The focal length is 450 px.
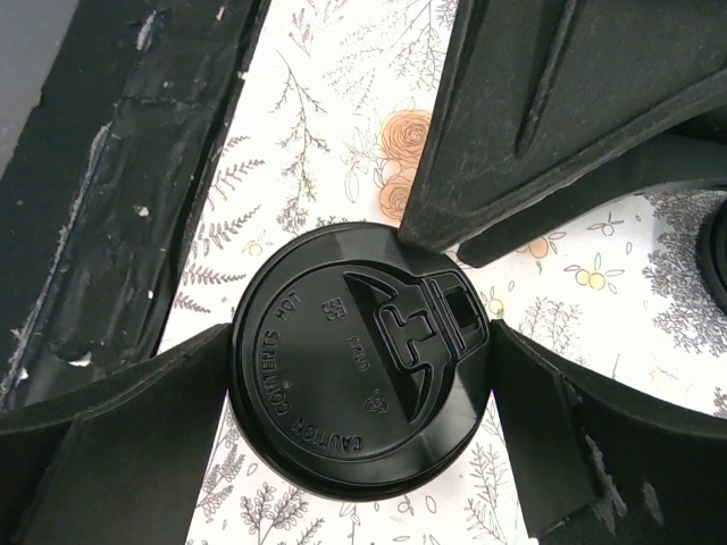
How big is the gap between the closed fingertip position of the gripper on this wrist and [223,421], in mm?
129

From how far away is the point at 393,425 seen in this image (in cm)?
12.8

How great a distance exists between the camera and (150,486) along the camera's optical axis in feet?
0.300

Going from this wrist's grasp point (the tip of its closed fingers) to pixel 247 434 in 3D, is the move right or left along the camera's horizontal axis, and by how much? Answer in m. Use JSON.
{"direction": "left", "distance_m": 0.031}

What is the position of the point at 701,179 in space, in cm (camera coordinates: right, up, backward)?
(13.5, 3.9, -17.7)

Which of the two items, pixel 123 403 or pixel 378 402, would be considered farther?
pixel 378 402

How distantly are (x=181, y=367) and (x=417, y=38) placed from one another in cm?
26.7

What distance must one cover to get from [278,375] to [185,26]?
28.3cm

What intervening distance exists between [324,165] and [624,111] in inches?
7.60

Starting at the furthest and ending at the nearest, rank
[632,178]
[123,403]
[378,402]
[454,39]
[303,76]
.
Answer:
[303,76], [632,178], [378,402], [454,39], [123,403]

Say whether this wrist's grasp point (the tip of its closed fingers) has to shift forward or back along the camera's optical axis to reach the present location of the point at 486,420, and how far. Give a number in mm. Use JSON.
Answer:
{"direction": "forward", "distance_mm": 83}

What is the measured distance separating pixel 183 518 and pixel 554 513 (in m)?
0.087

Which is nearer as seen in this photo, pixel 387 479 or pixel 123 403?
pixel 123 403

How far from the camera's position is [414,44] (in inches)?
11.36

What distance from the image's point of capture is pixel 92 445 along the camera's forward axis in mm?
72

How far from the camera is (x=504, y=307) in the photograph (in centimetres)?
24.6

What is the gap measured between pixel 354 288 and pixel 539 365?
56 millimetres

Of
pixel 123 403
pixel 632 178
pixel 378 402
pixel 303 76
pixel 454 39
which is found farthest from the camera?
pixel 303 76

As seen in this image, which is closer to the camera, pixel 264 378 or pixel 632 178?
pixel 264 378

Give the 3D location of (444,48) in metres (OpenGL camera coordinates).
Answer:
(0.052, 0.148, -0.287)

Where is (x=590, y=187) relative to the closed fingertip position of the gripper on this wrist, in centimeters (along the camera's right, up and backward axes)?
(9.8, 5.7, -3.9)

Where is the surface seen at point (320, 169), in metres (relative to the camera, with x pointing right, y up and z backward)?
(-0.026, 0.065, -0.270)

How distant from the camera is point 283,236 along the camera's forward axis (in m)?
0.260

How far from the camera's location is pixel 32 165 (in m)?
0.278

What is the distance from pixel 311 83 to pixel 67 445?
26.5 cm

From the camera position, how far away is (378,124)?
275 millimetres

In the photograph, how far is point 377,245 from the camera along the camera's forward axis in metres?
0.138
